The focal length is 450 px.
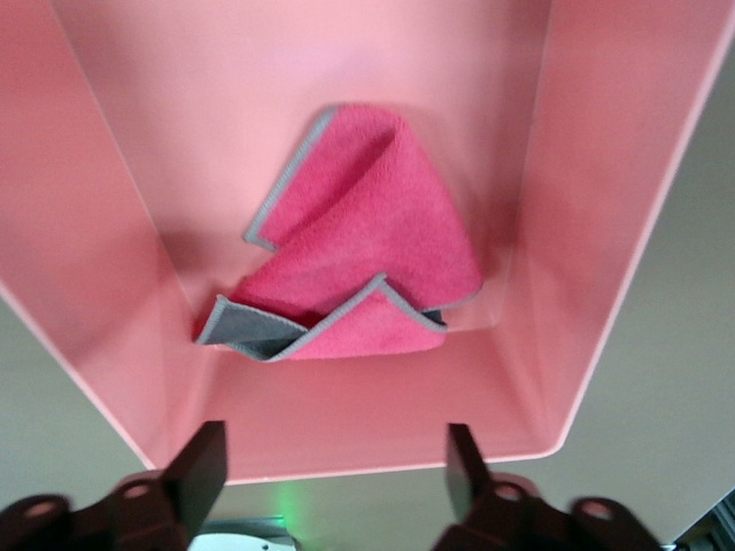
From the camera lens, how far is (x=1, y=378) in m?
0.35

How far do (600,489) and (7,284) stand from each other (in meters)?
0.62

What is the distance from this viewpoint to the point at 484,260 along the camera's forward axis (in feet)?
0.97

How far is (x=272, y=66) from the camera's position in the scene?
20.8 centimetres

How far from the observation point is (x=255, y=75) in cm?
21.0

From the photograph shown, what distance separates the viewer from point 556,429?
0.841 feet

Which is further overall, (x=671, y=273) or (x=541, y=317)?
(x=671, y=273)

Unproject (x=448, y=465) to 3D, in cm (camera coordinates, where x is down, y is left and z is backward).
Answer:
(6.3, -2.6, -14.8)

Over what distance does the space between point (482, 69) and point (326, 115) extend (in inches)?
3.14

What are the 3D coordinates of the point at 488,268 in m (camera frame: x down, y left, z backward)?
(-0.006, -0.080, -0.300)

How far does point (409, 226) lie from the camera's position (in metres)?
0.25

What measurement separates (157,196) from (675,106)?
242 mm

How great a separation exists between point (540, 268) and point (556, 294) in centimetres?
2.2

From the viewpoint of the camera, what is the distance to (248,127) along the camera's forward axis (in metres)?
0.23

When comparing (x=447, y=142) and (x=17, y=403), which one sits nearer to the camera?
(x=447, y=142)

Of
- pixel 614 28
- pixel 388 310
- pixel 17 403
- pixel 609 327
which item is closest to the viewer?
pixel 614 28

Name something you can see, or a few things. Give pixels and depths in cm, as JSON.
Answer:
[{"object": "cloth", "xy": [362, 254], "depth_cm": 26.5}, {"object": "bin", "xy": [609, 219], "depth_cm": 18.0}]

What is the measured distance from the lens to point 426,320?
29.4 centimetres
